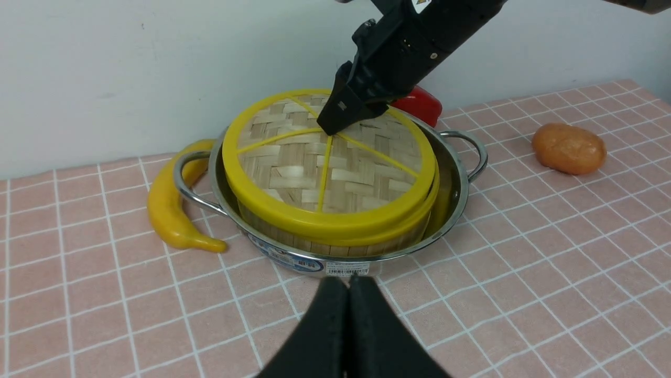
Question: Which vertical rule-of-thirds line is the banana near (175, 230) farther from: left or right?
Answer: right

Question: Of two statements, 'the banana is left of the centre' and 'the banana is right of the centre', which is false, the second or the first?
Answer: the second

